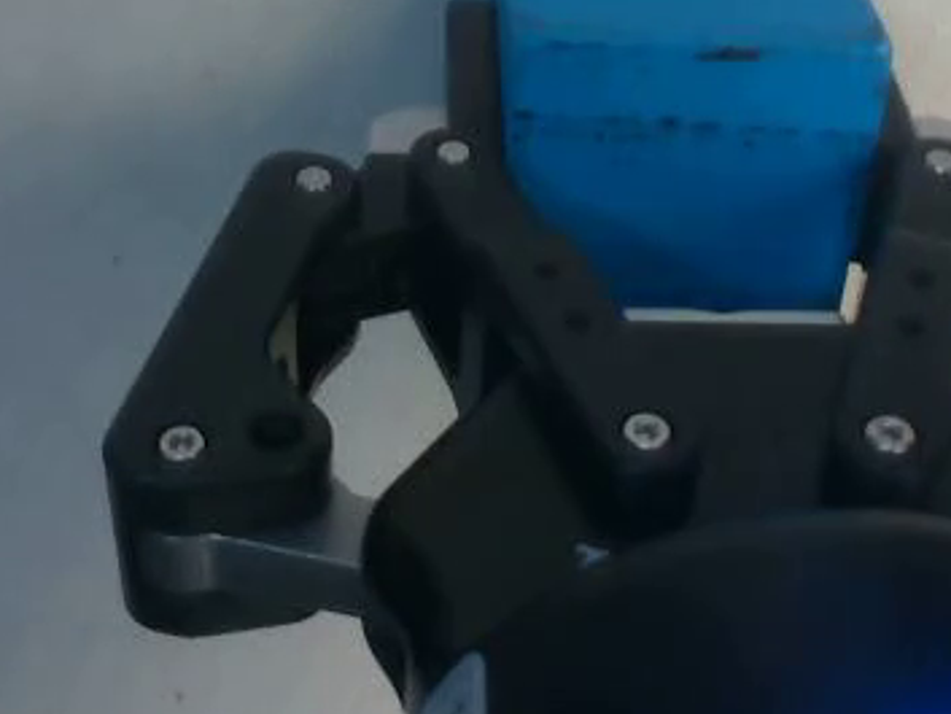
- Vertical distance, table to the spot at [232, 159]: 0.000 m.
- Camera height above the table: 0.244 m.
